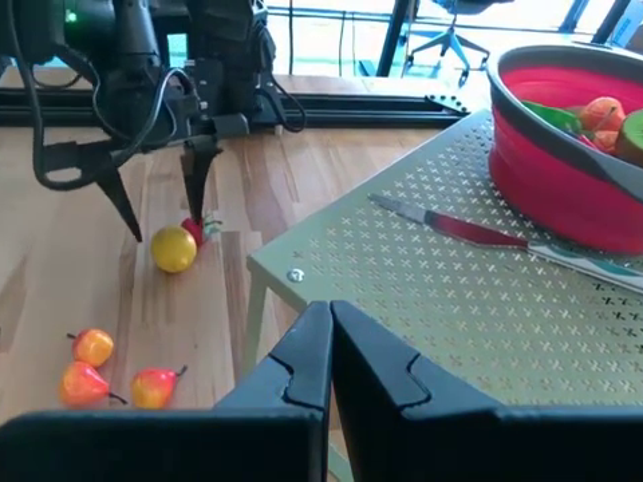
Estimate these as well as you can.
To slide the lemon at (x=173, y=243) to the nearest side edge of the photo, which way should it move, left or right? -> Left
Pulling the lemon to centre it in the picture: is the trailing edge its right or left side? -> Left
